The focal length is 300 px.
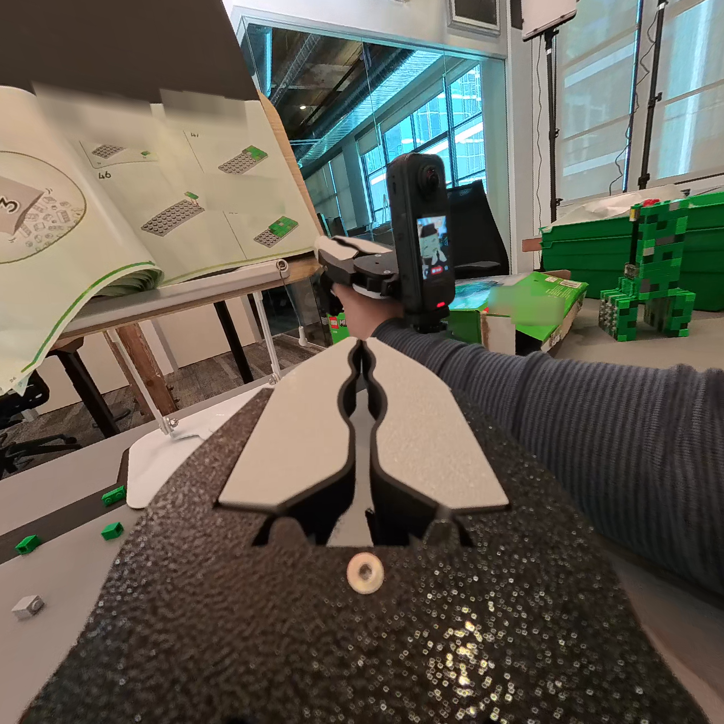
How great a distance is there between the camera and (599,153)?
128.76 inches

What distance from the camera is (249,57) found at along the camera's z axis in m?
2.390

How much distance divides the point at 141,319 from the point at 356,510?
257 millimetres

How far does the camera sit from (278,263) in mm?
328

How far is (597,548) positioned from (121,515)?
33.4cm

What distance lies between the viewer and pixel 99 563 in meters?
0.216

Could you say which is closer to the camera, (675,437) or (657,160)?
(675,437)

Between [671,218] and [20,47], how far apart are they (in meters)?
0.612

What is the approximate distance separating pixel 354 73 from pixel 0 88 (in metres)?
5.134

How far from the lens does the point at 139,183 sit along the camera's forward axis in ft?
0.919

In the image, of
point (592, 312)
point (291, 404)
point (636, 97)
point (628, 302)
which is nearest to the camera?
point (291, 404)

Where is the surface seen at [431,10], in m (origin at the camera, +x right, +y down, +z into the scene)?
(0.619, -3.143, 2.718)

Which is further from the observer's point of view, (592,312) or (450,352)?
(592,312)

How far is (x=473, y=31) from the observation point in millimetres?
3025

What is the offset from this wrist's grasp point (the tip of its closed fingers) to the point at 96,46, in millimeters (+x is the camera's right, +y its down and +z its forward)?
(-244, -282, 135)

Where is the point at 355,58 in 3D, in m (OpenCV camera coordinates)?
(-0.084, -3.639, 3.643)

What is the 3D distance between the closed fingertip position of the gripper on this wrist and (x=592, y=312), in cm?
49.4

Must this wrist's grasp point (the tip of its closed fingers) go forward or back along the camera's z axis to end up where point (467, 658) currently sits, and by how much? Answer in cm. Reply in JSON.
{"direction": "back", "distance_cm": 10.3}

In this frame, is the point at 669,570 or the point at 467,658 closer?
the point at 467,658

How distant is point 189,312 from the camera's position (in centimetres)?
332.8

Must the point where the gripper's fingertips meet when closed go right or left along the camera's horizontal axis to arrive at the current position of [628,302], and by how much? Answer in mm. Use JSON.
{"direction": "right", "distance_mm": 305}

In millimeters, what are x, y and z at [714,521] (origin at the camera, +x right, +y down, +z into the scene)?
(129, 58, 111)

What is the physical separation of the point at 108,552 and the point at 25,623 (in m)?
0.047

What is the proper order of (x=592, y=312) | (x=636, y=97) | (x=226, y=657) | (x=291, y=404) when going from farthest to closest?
(x=636, y=97)
(x=592, y=312)
(x=291, y=404)
(x=226, y=657)

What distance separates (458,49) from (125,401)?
4.599 m

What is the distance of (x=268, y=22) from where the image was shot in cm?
212.5

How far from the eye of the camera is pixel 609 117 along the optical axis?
3.109 m
